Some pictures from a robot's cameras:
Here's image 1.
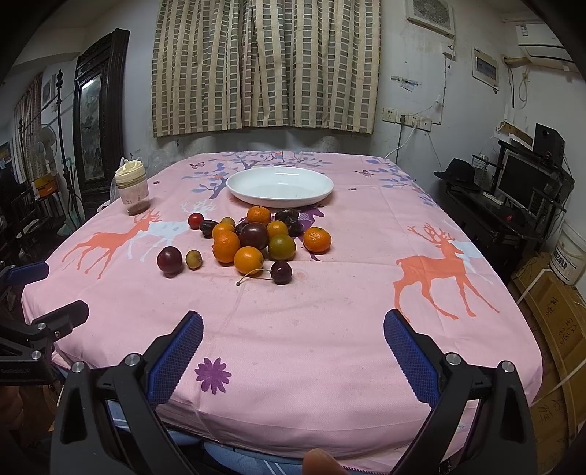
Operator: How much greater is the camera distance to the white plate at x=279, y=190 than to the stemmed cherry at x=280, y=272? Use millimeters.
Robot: 273
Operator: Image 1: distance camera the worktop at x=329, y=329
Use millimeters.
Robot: 223
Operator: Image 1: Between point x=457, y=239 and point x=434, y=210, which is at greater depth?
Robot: point x=434, y=210
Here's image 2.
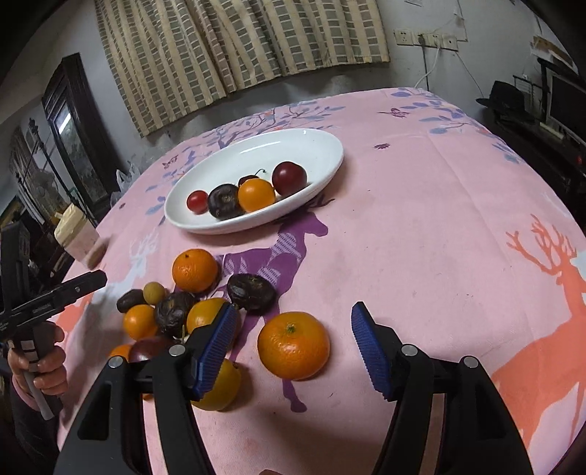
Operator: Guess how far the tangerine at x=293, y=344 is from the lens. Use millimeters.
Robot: 114
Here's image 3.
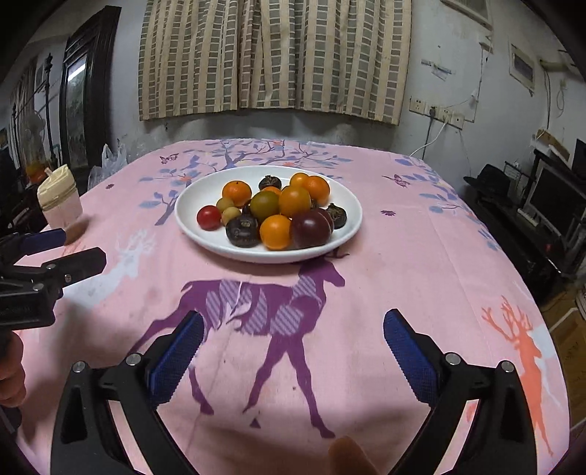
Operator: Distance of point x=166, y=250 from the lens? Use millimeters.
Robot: 246
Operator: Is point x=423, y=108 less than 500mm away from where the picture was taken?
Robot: no
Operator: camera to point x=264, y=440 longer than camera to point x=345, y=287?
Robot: no
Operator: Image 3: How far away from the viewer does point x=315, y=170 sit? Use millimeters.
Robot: 470
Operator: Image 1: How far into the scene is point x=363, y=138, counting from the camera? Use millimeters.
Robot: 1236
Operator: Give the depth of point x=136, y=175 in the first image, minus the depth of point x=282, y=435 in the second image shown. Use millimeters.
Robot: 311
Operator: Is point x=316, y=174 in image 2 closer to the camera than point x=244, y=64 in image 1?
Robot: yes
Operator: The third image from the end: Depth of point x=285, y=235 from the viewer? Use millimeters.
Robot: 326
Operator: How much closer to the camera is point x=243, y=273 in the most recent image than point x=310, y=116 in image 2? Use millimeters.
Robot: 250
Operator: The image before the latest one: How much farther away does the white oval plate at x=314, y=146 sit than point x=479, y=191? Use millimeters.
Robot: 140
